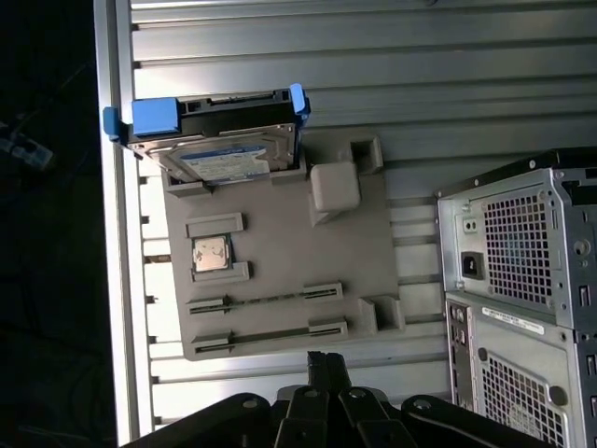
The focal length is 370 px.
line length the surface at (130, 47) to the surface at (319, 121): 8.2 inches
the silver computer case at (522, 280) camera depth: 10.4 inches
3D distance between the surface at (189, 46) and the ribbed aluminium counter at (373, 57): 7.5 inches
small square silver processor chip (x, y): (210, 252)
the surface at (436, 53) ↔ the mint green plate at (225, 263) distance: not found
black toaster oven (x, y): not visible
